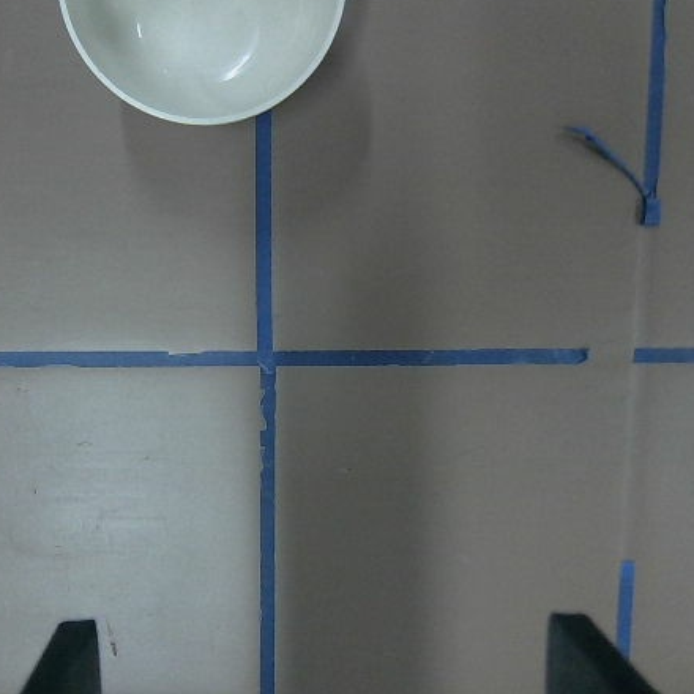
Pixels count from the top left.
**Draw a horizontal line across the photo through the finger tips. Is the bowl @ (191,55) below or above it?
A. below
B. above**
B

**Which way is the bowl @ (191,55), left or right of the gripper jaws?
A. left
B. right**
A

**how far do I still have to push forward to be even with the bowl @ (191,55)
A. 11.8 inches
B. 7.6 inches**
A

